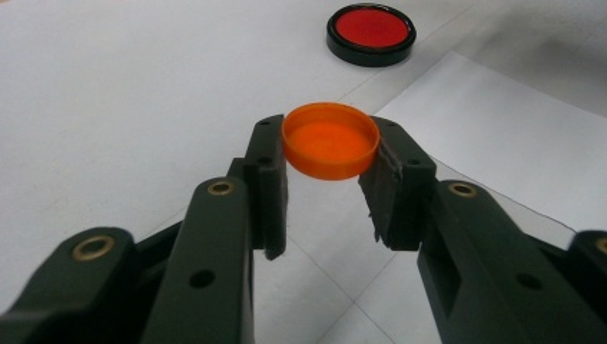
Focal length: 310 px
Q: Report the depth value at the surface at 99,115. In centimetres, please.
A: 20.1 centimetres.
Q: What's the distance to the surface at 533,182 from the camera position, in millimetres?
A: 174 millimetres.
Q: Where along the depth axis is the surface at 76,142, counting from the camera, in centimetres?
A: 18.7 centimetres.
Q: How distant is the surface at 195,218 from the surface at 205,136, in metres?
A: 0.134 metres.
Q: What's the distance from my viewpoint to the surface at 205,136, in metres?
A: 0.192 metres.
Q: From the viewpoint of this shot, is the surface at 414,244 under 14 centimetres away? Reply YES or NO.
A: YES.
